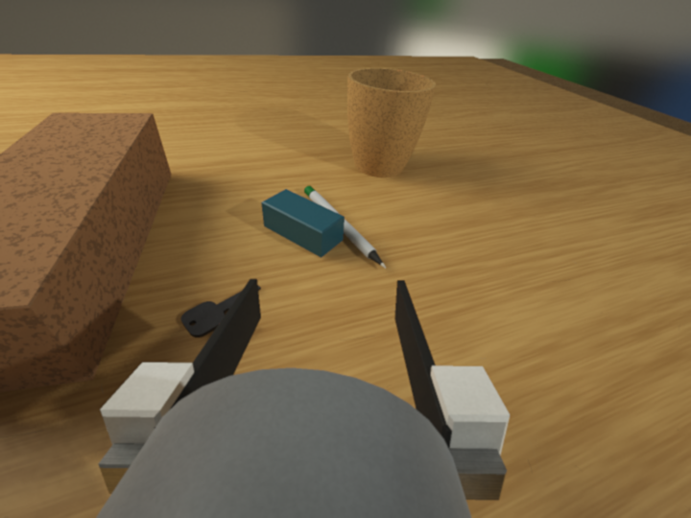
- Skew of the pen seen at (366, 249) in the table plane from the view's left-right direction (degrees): 58
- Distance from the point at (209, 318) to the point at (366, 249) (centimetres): 12.2
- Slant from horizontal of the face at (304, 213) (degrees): 0
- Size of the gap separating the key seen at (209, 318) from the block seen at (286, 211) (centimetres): 5.1
